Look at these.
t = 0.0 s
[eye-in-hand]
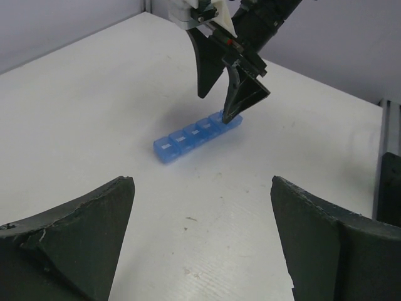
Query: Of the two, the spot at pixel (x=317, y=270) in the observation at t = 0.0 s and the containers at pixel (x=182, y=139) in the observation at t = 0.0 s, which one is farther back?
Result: The containers at pixel (x=182, y=139) in the observation at t = 0.0 s.
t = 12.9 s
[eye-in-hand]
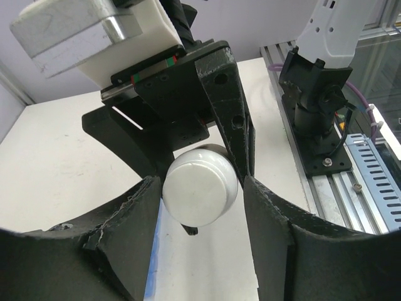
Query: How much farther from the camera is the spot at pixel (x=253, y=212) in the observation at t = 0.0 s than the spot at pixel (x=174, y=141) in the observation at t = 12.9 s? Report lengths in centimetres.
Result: 15.5 cm.
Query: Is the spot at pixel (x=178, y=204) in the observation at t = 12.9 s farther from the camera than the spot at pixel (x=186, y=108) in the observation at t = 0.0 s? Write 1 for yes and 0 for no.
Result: 0
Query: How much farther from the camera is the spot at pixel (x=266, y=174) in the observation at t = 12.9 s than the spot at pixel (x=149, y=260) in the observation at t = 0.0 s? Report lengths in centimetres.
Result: 10.9 cm.
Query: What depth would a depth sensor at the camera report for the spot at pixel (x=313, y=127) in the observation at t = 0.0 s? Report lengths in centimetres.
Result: Around 49.3 cm.
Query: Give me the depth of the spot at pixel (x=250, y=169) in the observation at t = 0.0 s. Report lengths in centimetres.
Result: Around 40.5 cm.
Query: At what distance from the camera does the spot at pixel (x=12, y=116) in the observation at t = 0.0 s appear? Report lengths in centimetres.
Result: Around 41.1 cm.
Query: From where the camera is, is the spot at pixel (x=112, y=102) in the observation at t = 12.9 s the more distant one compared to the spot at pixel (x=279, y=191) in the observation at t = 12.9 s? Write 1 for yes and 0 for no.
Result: 0
